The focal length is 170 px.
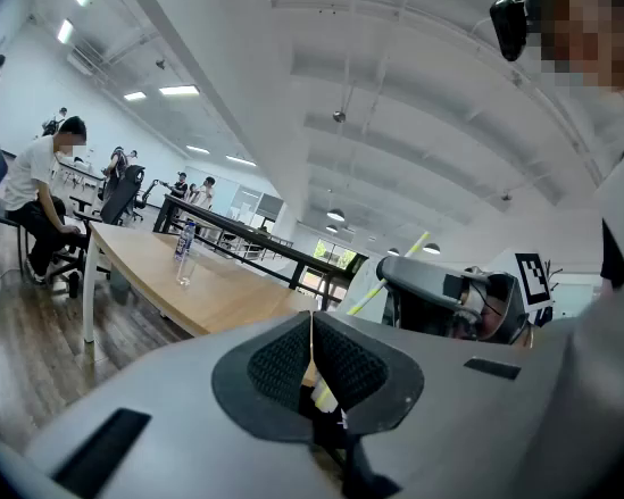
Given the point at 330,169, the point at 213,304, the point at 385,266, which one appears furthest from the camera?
the point at 330,169

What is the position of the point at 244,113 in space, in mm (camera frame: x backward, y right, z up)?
(-1749, -882, 1771)

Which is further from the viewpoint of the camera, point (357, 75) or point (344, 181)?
point (344, 181)

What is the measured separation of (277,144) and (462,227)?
6221 millimetres

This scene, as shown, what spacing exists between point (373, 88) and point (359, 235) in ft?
18.749

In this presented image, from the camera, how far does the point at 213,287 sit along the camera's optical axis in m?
0.719

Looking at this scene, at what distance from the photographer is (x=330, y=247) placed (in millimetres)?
7199

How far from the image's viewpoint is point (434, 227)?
5306mm

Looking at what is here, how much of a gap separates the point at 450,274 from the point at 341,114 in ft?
8.525

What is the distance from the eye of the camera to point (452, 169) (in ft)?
9.874

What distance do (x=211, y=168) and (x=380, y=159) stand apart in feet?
18.367

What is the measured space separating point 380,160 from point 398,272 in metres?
4.350

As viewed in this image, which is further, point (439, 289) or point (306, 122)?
point (306, 122)

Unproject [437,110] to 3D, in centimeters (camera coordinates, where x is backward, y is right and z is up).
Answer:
(-181.1, 197.1, 209.7)

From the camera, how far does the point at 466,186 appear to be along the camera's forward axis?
3.207 meters

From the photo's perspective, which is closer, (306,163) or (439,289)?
(439,289)

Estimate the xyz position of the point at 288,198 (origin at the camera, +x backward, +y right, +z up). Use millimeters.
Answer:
(-5170, -749, 1600)

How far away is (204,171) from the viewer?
5.220 meters

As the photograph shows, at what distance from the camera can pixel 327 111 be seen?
276.3 centimetres

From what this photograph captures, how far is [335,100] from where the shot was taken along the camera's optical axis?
2.416 m

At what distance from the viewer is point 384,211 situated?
5.702 m

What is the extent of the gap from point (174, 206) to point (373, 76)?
3.105 m

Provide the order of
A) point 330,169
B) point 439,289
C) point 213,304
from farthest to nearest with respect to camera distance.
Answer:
point 330,169 → point 213,304 → point 439,289
